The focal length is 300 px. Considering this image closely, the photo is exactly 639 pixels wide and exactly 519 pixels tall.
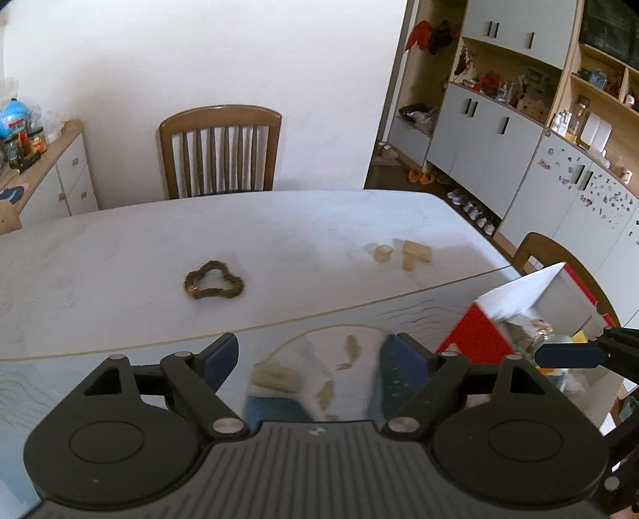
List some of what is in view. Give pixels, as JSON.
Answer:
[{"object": "brown hair tie", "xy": [213, 280]}]

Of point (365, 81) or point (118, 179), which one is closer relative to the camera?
point (118, 179)

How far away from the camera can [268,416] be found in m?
0.276

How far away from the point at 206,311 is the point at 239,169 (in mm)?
920

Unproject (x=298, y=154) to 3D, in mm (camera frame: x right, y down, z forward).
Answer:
(-82, -503, 1273)

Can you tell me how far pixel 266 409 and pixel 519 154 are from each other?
2250 millimetres

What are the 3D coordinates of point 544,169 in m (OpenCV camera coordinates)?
(1.535, -0.658, 1.518)

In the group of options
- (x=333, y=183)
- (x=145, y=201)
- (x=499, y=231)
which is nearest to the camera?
(x=145, y=201)

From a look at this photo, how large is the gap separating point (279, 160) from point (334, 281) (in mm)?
980

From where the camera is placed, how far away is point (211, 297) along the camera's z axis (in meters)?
0.375

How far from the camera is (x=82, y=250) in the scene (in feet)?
1.277

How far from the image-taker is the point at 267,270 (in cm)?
42.7

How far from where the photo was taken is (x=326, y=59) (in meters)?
1.000

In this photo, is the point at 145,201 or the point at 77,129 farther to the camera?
the point at 145,201

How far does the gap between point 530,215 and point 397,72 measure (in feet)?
6.326

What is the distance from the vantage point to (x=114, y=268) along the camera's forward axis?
37.9cm

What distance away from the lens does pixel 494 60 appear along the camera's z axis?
5.910ft

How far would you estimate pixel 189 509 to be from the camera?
34mm
